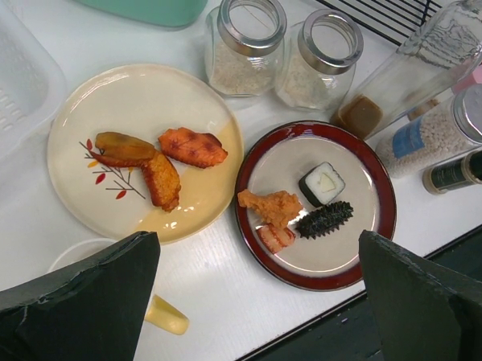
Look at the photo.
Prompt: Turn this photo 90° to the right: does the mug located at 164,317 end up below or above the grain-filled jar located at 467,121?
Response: above

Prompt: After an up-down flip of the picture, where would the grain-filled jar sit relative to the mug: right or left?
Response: right

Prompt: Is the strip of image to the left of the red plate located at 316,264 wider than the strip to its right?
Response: yes

